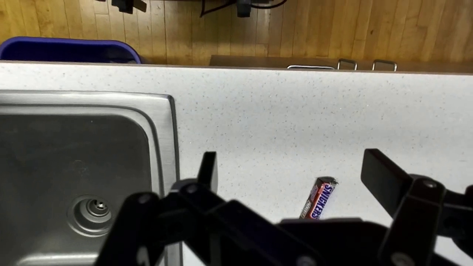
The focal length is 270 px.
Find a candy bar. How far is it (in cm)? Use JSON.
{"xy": [319, 200], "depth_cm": 49.2}
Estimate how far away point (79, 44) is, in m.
0.74
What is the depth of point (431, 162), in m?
0.51
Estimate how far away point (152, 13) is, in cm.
117.1
